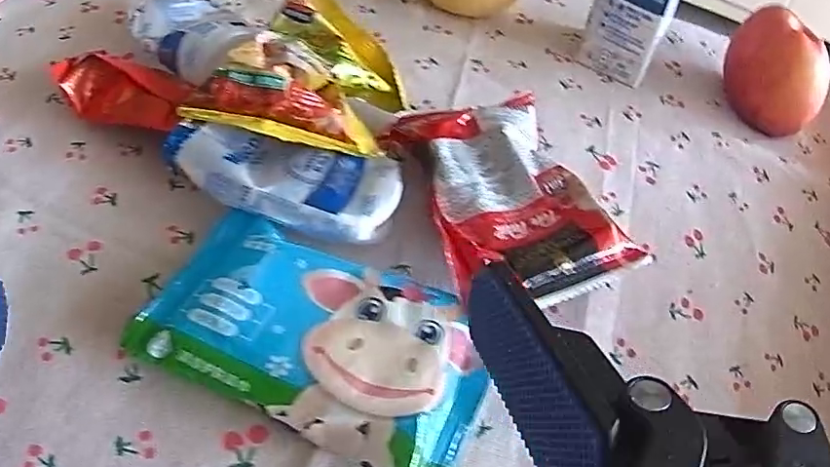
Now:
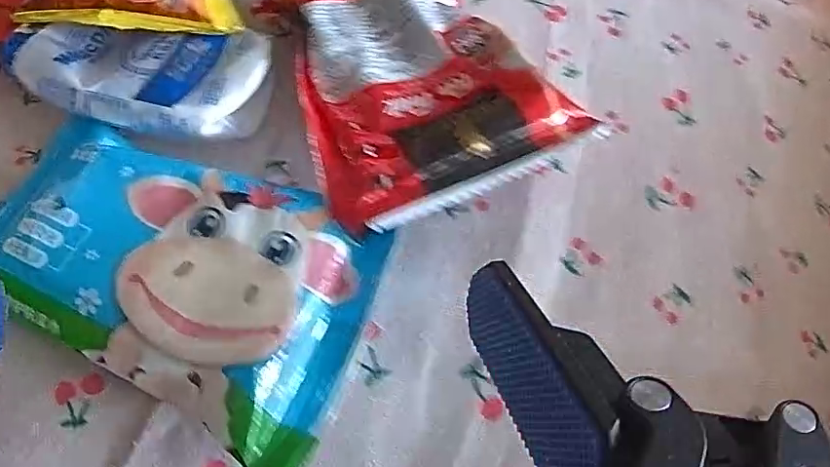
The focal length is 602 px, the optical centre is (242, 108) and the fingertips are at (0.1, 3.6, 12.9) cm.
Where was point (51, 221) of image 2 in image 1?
[236, 298]
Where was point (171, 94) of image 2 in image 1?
[333, 203]
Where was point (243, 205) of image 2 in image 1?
[397, 297]
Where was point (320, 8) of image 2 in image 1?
[444, 145]
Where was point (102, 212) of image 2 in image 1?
[283, 294]
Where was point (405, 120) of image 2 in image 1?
[508, 242]
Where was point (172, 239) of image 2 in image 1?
[344, 320]
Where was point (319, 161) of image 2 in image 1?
[452, 268]
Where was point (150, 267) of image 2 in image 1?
[329, 341]
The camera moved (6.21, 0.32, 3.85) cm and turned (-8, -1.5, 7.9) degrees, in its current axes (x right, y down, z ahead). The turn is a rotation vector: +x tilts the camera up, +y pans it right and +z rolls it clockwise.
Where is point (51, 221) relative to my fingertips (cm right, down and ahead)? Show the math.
Same point in image 1: (236, 298)
Lens distortion: small
Corrected for the turn = (236, 298) rotated by (8, 1.5, -7.9) degrees = (271, 207)
Parallax in x = 271 − 51 = 220 px
Pixels from centre = 271 − 242 = 29 px
Depth = (focal length × move right − pixels from centre × move ahead) ÷ parallax = (602 × 6.21 − 29 × 3.85) ÷ 220 = (3738.42 − 111.65) ÷ 220 = 3626.77 ÷ 220 = 16.5 cm
Right of the camera ≈ -5.5 cm
Down from the camera ≈ 3.3 cm
Offset = (right, down, depth) − fingertips = (-5.5, 3.3, 16.5) − (0.1, 3.6, 12.9) = (-5.6, -0.3, 3.6) cm
Between the fingers? no
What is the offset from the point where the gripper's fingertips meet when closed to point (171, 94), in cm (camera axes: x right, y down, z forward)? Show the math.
Same point in image 1: (333, 203)
Lens distortion: small
Corrected for the turn = (333, 203) rotated by (8, 1.5, -7.9) degrees = (354, 104)
Parallax in x = 354 − 171 = 183 px
Pixels from centre = 354 − 242 = 112 px
Depth = (focal length × move right − pixels from centre × move ahead) ÷ parallax = (602 × 6.21 − 112 × 3.85) ÷ 183 = (3738.42 − 431.2) ÷ 183 = 3307.22 ÷ 183 = 18.1 cm
Right of the camera = (x − centre x) × depth ÷ focal length = (171 − 242) × 18.1 ÷ 602 = -2.1 cm
Down from the camera = (y − centre y) × depth ÷ focal length = (94 − 108) × 18.1 ÷ 602 = -0.4 cm
Offset = (right, down, depth) − fingertips = (-2.1, -0.4, 18.1) − (0.1, 3.6, 12.9) = (-2.2, -4.0, 5.2) cm
Between the fingers? no
